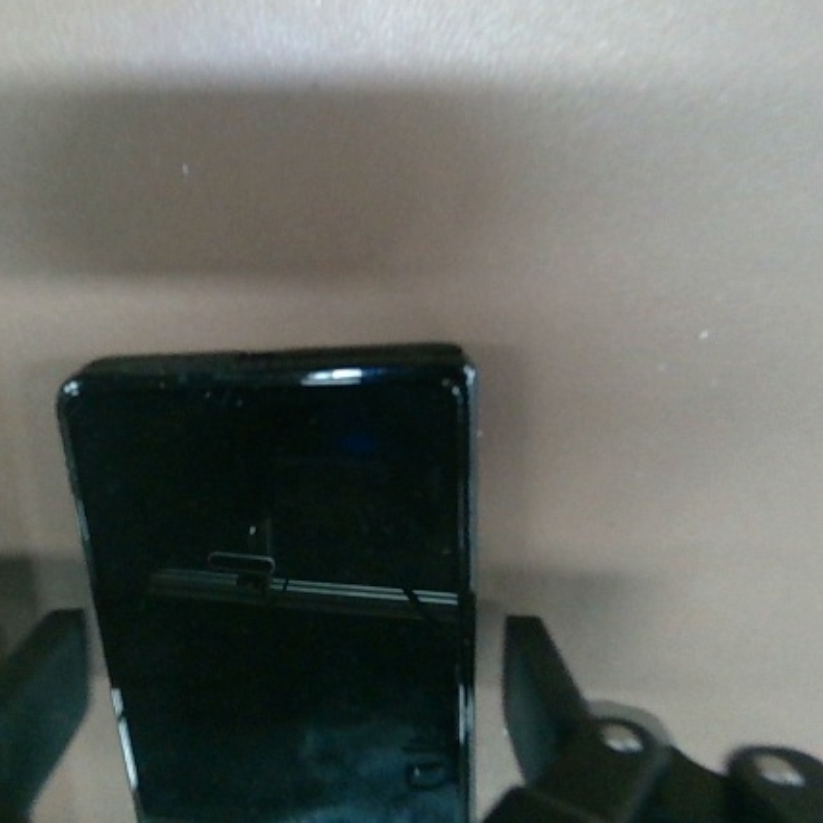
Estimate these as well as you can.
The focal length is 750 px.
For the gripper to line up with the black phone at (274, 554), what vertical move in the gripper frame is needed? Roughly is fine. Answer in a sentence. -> On the wrist cam picture, the black phone at (274, 554) is away from where the fingers aim, vertically, by 1 in up.
